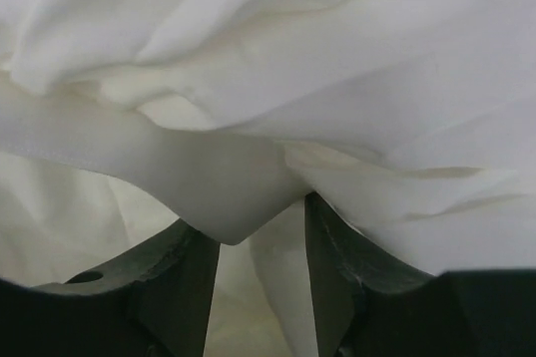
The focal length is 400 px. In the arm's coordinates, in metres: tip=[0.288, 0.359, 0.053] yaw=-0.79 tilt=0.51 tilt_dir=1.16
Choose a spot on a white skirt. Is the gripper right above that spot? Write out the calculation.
White skirt: at (226, 180)
Spot straight below the gripper: (262, 203)
Offset right in the picture: about -0.013 m
Offset up in the picture: about 0.009 m
Picture right, in the arm's axes = (cos(yaw), sin(yaw)) = (cos(-0.79), sin(-0.79)) = (0.704, -0.710)
Picture up, in the arm's axes = (-sin(yaw), cos(yaw)) = (0.710, 0.704)
Move = offset right * picture right + offset up * picture up = -0.013 * (0.704, -0.710) + 0.009 * (0.710, 0.704) = (-0.003, 0.016) m
Target = tip + move = (0.288, 0.359) + (-0.003, 0.016) = (0.285, 0.375) m
Distance to move = sqrt((-0.003)^2 + 0.016^2) = 0.016 m
Lined up (within 0.02 m)? 0.016 < 0.02, so yes
